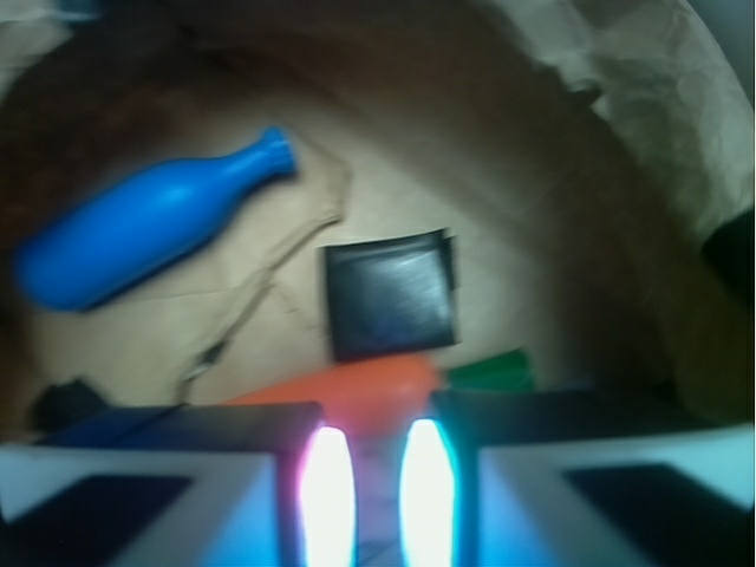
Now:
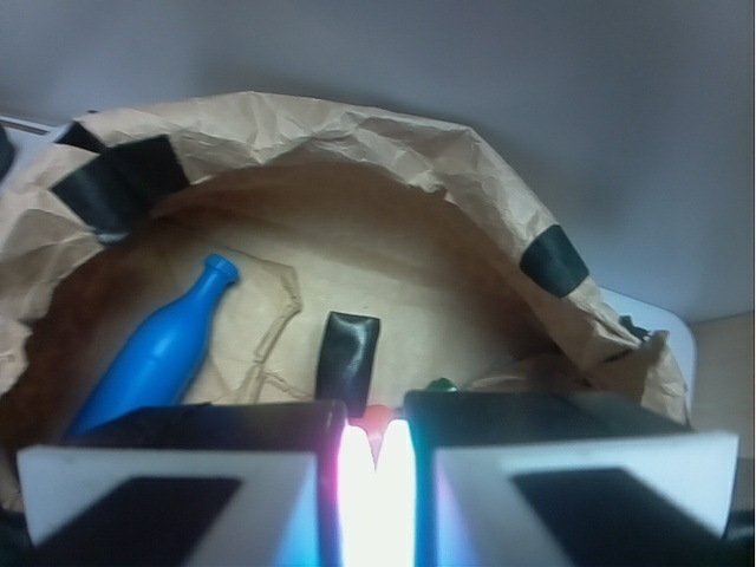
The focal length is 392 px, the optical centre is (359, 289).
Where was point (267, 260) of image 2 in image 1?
[320, 146]
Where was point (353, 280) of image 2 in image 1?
[420, 207]
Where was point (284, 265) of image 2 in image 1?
[337, 157]
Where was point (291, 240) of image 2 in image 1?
[358, 130]
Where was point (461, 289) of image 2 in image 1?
[559, 268]
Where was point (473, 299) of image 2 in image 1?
[570, 287]
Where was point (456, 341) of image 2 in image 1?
[525, 333]
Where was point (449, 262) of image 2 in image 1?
[558, 226]
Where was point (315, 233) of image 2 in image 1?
[393, 130]
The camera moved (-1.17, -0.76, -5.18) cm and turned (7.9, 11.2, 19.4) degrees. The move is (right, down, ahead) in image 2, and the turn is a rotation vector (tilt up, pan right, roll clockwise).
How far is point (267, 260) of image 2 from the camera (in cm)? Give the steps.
In image 1: (320, 146)
Lens distortion: small
Without the rotation = (320, 146) rotated by (-7.9, -11.2, -19.4) degrees = (207, 232)
Parallax in x = 207 - 267 = -60 px
Pixels from centre = 207 - 359 = -152 px
Depth = (focal length * move right - pixels from centre * move ahead) / parallax = (392 * (-1.17) - (-152) * (-5.18)) / (-60) = (-458.64 - 787.36) / (-60) = -1246 / (-60) = 20.8 cm
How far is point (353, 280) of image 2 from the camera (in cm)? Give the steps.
In image 1: (420, 207)
Lens distortion: small
Without the rotation = (420, 207) rotated by (-7.9, -11.2, -19.4) degrees = (323, 259)
Parallax in x = 323 - 353 = -30 px
Pixels from centre = 323 - 359 = -36 px
Depth = (focal length * move right - pixels from centre * move ahead) / parallax = (392 * (-1.17) - (-36) * (-5.18)) / (-30) = (-458.64 - 186.48) / (-30) = -645.12 / (-30) = 21.5 cm
